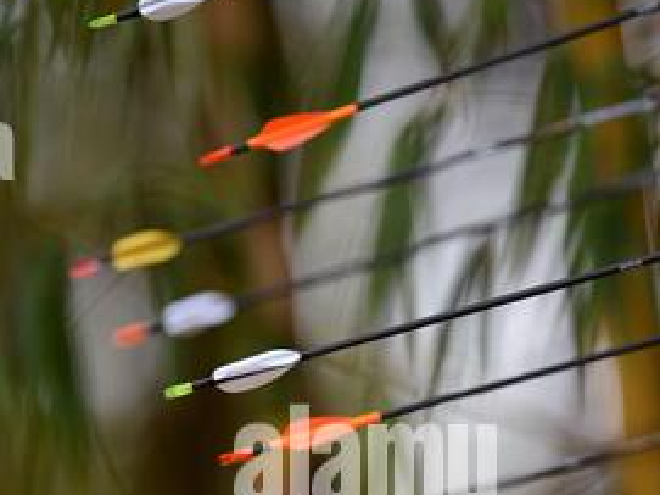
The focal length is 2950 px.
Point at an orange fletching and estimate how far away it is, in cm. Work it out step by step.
Pixel: (305, 435)
Endpoints: (220, 459), (378, 415)
Apparent span = √((378 - 220)² + (459 - 415)²) = 164 px
Real span ≈ 8.3 cm
Depth = focal length · real span / apparent span = 2950 · 8.3 / 164 = 149.3 cm
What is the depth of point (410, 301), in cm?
188.0
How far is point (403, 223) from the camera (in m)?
1.90
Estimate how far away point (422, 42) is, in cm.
193.6
